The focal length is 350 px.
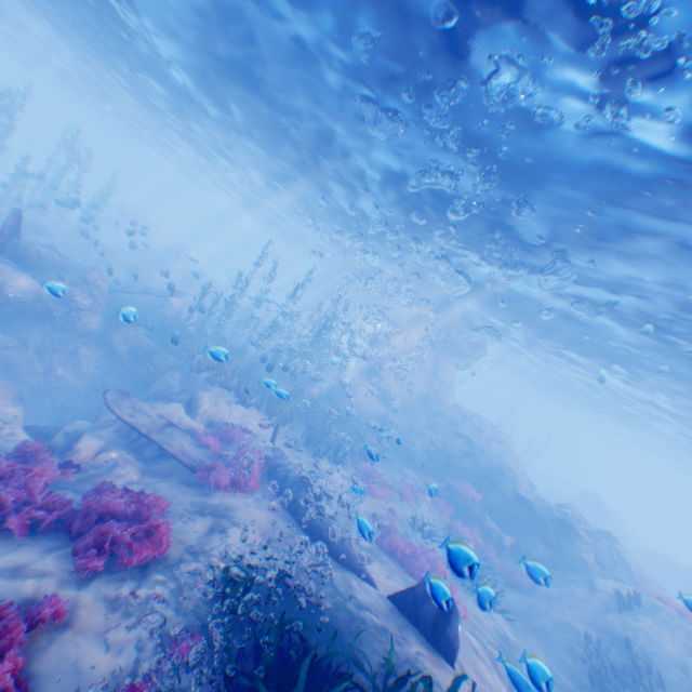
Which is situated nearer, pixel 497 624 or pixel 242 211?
pixel 497 624

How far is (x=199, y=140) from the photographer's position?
27.3 metres

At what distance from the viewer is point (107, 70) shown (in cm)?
2395

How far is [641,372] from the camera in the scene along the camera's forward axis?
2016 cm

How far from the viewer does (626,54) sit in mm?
6031

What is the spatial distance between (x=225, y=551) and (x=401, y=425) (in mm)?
21010

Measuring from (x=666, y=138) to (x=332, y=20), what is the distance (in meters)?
8.26

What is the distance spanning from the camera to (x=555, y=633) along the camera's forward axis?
500 inches

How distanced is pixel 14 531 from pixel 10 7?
116 feet

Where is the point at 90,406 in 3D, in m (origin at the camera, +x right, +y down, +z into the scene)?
(-12.38, 2.91, 16.75)

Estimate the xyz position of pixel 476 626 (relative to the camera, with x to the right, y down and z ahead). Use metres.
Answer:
(3.90, 8.41, 10.37)

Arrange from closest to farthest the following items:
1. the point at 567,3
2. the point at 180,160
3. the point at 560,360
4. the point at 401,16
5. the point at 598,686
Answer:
the point at 567,3 → the point at 401,16 → the point at 598,686 → the point at 560,360 → the point at 180,160

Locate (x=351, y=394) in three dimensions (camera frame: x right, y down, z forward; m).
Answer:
(0.43, 3.49, 25.11)

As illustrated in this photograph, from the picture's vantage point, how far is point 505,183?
1112 cm

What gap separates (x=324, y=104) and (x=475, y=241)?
28.7ft

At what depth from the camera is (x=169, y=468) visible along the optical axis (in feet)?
34.6

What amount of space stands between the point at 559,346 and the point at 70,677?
91.4 ft

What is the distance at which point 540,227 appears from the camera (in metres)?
12.3

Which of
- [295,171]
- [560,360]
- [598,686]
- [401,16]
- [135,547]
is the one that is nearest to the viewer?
[135,547]

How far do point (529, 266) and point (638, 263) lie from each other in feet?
15.6

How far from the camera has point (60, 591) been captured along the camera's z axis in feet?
14.6

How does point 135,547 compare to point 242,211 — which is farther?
point 242,211

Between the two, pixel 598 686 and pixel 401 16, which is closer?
pixel 401 16
